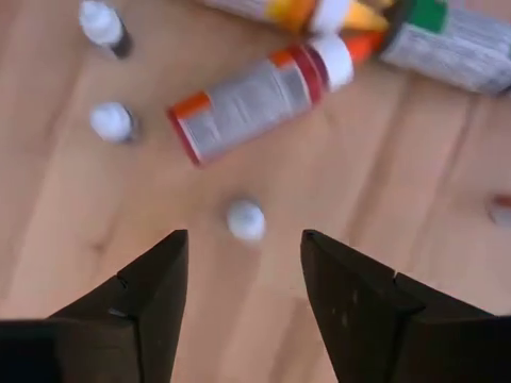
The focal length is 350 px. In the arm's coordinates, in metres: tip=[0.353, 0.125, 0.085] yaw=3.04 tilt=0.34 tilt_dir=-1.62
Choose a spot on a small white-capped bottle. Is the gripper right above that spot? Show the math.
Small white-capped bottle: at (245, 220)
Where the gripper would land: (242, 220)
Error right in the image ~ 0.002 m
Error up in the image ~ -0.001 m
Image right, in the arm's axes = (cos(yaw), sin(yaw)) = (cos(3.04), sin(3.04)) = (-0.995, 0.101)
Image up, in the arm's axes = (-sin(yaw), cos(yaw)) = (-0.101, -0.995)
Move = error right * image right + error up * image up = 0.002 * (-0.995, 0.101) + (-0.001) * (-0.101, -0.995) = (-0.002, 0.001) m
Target = tip + move = (0.353, 0.125) + (-0.002, 0.001) = (0.351, 0.126) m
Length of the move = sqrt((-0.002)**2 + 0.001**2) = 0.002 m
Lined up (within 0.02 m)? 0.002 < 0.02, so yes
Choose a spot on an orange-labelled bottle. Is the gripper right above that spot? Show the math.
Orange-labelled bottle: at (248, 98)
Where the gripper would land: (242, 220)
Error right in the image ~ 0.001 m
Error up in the image ~ 0.061 m
Image right, in the arm's axes = (cos(yaw), sin(yaw)) = (cos(3.04), sin(3.04)) = (-0.995, 0.101)
Image up, in the arm's axes = (-sin(yaw), cos(yaw)) = (-0.101, -0.995)
Move = error right * image right + error up * image up = 0.001 * (-0.995, 0.101) + 0.061 * (-0.101, -0.995) = (-0.007, -0.061) m
Target = tip + move = (0.353, 0.125) + (-0.007, -0.061) = (0.346, 0.064) m
Length of the move = sqrt((-0.007)**2 + (-0.061)**2) = 0.061 m
Lined up (within 0.02 m)? 0.061 >= 0.02, so no
